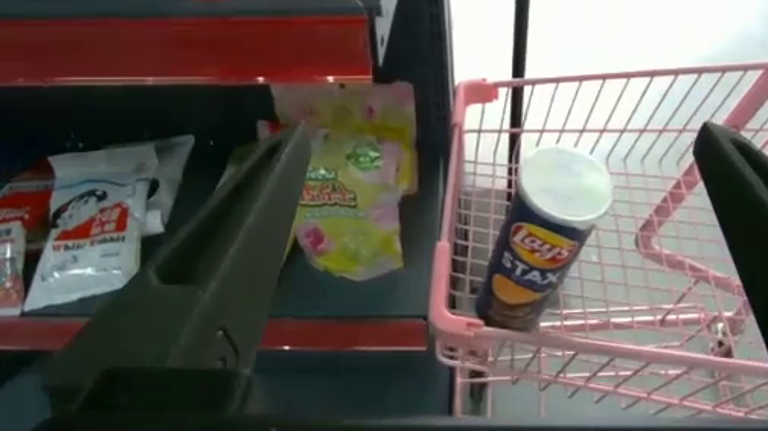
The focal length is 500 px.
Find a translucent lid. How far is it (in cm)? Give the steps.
Position in the image: (563, 178)
Edges: (519, 175), (612, 198)
Apparent span = sqrt((612 - 519)**2 + (198 - 175)**2) = 96 px
Real span ~ 6.6 cm
Depth = focal length * real span / apparent span = 500 * 6.6 / 96 = 34.4 cm
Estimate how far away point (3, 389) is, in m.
0.968
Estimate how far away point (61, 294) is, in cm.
63.4
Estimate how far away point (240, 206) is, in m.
0.091
